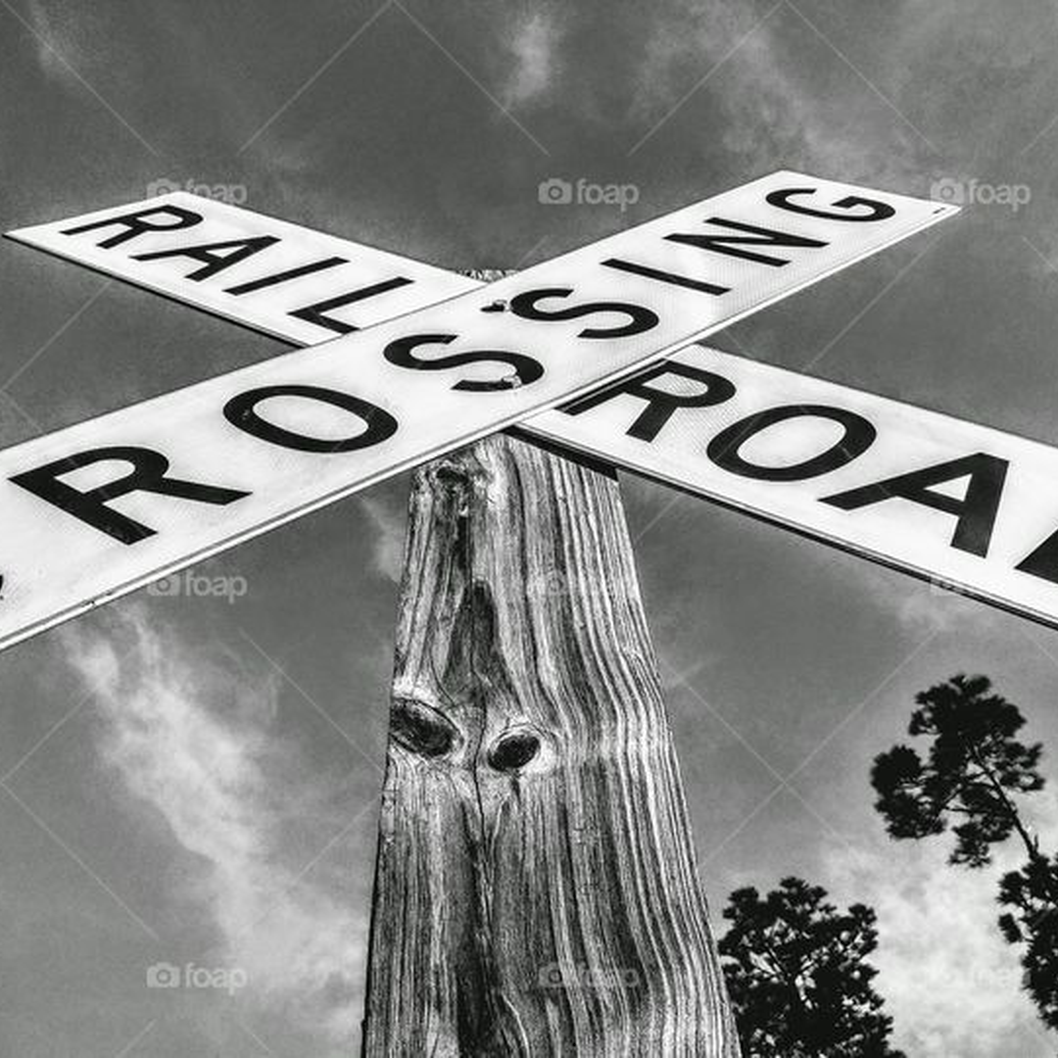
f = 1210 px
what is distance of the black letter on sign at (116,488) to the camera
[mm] 916mm
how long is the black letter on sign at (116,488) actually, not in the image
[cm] 17.9cm
